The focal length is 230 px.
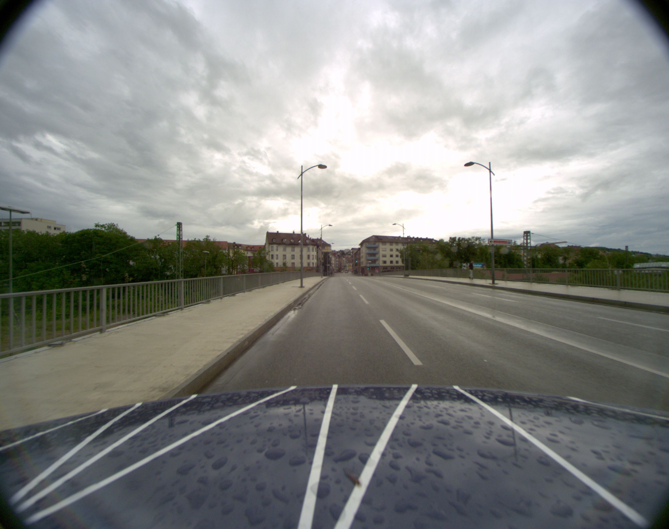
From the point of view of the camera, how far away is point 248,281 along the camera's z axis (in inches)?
503

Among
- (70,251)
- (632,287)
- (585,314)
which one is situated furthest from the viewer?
(70,251)

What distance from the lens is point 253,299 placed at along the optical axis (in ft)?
35.8

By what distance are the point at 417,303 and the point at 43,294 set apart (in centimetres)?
7131

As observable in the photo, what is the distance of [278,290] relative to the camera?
1527 cm

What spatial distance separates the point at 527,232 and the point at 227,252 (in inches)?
2943

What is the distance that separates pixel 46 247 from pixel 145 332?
7760 centimetres

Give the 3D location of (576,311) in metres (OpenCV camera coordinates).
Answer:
(7.97, 1.47, 7.78)

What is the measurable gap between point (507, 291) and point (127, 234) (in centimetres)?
7881

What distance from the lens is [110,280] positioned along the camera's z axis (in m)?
54.1

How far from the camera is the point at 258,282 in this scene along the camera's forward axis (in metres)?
14.4

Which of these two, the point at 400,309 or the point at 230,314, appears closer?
the point at 230,314

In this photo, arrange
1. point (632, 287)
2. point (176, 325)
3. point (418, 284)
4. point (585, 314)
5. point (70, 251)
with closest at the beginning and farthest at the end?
1. point (176, 325)
2. point (585, 314)
3. point (632, 287)
4. point (418, 284)
5. point (70, 251)

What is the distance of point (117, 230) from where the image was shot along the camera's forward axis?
6344 cm

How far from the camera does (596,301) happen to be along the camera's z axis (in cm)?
929

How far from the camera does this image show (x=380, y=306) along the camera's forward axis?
939 cm

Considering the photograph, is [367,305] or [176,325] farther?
[367,305]

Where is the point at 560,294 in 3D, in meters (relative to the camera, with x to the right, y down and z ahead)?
(10.49, 1.30, 10.95)

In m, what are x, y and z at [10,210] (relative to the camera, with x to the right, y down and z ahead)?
(-20.01, -3.49, 14.46)

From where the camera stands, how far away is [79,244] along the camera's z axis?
5331 centimetres

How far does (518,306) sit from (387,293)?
20.1ft

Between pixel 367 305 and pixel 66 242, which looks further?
pixel 66 242

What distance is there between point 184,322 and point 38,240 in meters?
75.1
